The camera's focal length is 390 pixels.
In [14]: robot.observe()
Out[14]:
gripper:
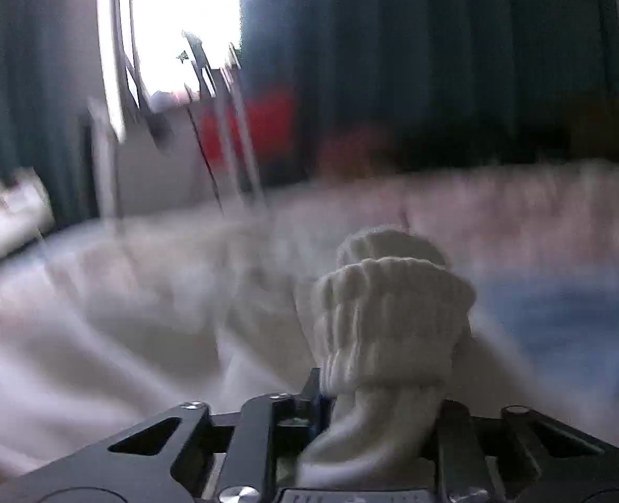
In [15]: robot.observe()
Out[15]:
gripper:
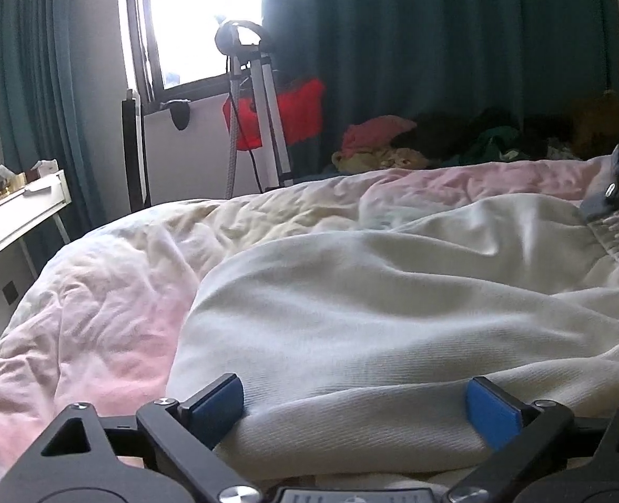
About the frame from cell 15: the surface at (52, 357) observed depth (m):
0.33
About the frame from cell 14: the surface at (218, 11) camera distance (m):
1.51
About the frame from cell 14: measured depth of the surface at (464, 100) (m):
1.47
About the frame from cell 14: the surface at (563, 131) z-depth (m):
1.44
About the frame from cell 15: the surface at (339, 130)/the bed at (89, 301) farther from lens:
surface at (339, 130)
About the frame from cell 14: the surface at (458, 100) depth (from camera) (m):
1.47
